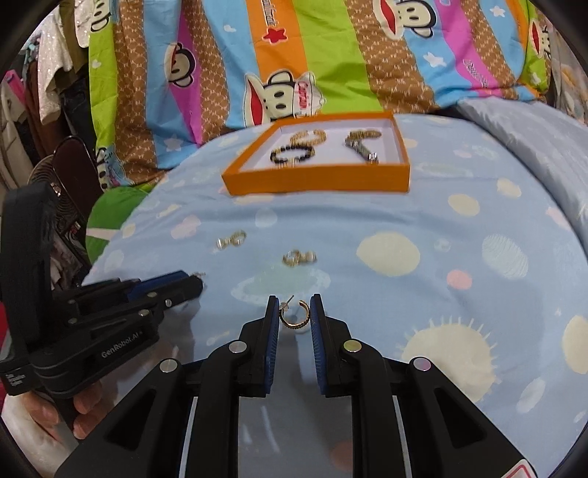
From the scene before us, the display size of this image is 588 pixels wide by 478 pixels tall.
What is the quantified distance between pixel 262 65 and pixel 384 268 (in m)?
0.60

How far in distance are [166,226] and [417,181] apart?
12.18 inches

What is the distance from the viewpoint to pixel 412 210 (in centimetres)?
18.2

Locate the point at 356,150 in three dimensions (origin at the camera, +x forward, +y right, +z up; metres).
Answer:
(0.279, 0.082, 0.130)

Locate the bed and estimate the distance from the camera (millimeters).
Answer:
(422,294), 130 millimeters

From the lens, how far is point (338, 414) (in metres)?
0.10

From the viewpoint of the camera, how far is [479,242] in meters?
0.14

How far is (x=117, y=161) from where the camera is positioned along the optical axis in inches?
19.34

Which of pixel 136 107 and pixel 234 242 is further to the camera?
pixel 136 107

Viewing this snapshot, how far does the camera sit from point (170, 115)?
1.779ft

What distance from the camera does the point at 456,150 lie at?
0.24 meters

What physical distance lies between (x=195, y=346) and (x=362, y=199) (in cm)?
19.1

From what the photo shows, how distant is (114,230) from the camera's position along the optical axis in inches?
18.46

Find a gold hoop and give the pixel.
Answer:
[294, 315]

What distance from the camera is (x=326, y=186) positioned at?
8.79 inches

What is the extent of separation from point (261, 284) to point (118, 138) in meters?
0.67

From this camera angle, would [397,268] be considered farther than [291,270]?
No

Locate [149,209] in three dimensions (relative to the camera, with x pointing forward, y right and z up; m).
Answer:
(0.325, -0.246, 0.065)

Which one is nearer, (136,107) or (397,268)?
(397,268)
